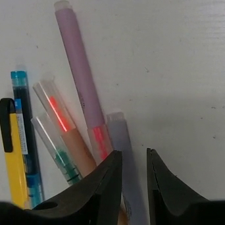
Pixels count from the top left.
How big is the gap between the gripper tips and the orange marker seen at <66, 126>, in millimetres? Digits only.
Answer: 57
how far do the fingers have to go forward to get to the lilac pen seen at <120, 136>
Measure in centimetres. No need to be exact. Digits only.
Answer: 2
